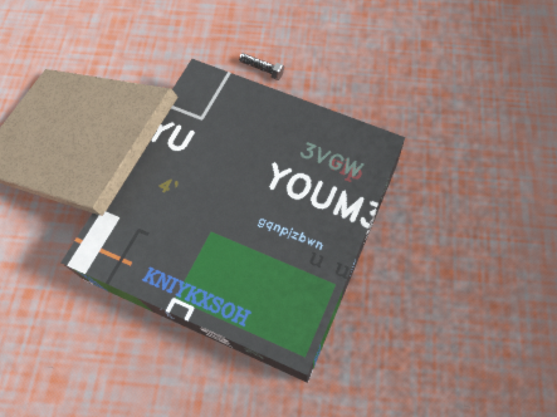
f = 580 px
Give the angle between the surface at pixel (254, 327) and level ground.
0°
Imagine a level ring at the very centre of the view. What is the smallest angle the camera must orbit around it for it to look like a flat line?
68°
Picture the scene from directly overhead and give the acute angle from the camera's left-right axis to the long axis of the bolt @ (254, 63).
27°
